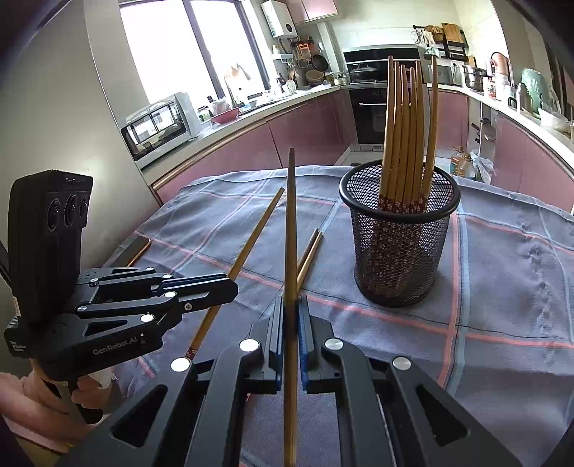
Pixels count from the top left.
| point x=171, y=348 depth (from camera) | 19.2cm |
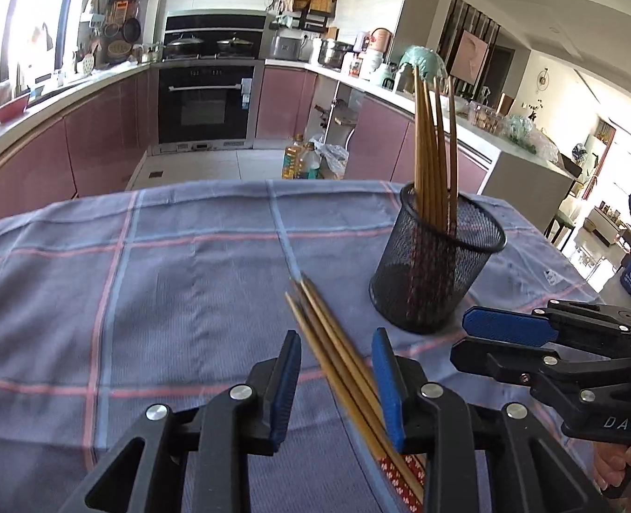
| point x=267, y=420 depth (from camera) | 7.0cm |
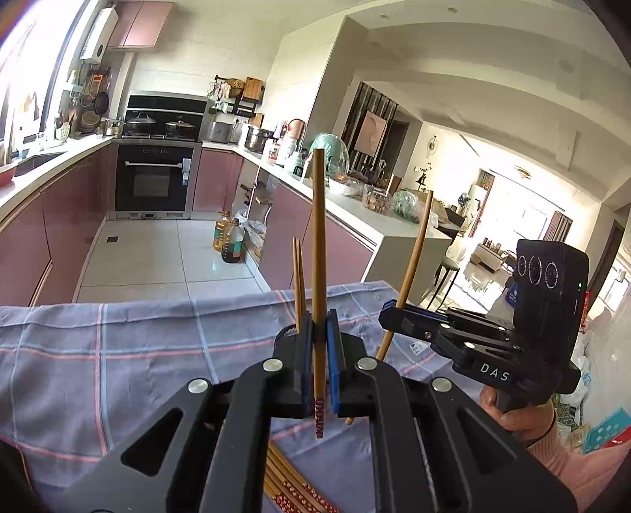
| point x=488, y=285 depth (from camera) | 369.4cm |
